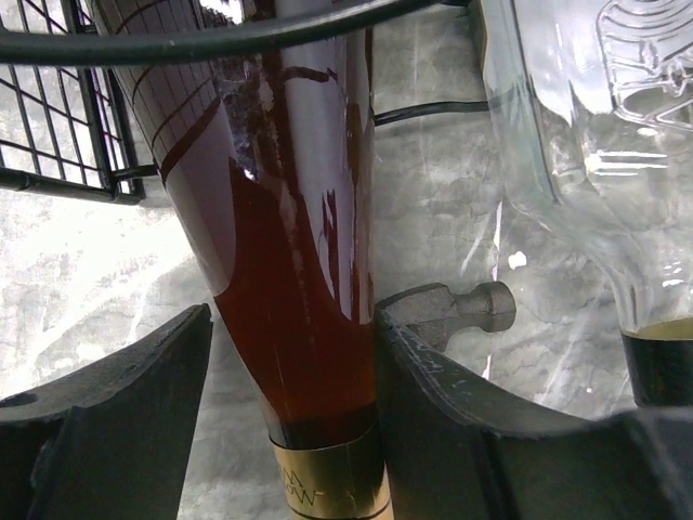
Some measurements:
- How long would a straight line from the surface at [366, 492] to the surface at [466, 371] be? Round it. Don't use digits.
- five centimetres
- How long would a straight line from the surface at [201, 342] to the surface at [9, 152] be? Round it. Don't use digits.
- nine centimetres
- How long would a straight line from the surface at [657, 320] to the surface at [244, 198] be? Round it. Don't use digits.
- eleven centimetres
